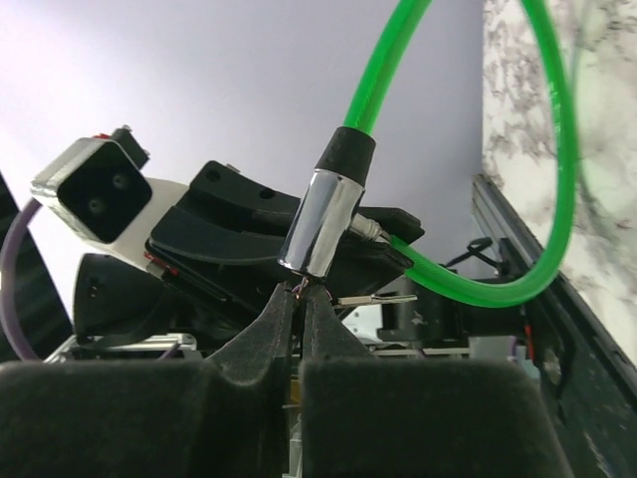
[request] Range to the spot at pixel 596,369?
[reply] 279 mm.
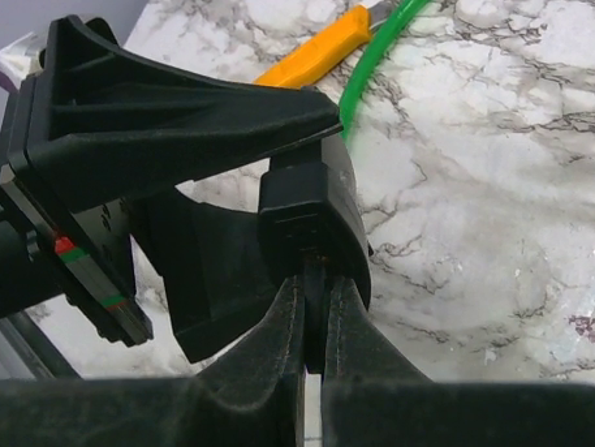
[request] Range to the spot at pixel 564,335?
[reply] 232 mm.
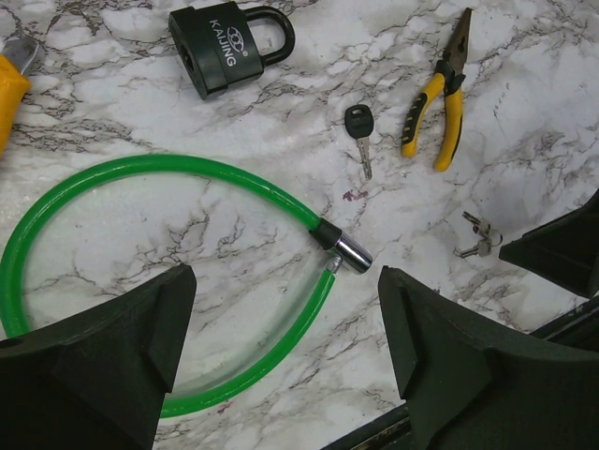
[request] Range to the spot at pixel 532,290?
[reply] 413 mm.
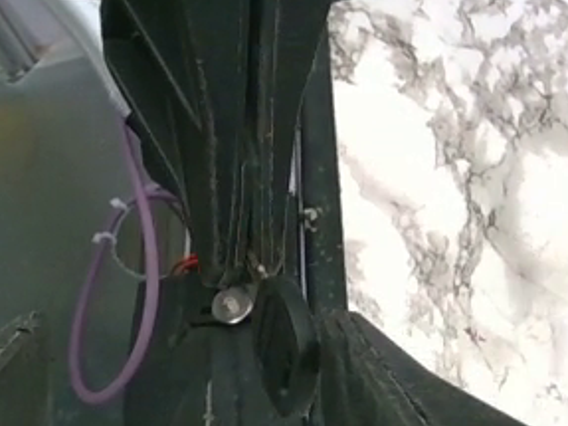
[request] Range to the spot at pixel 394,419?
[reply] 91 mm.
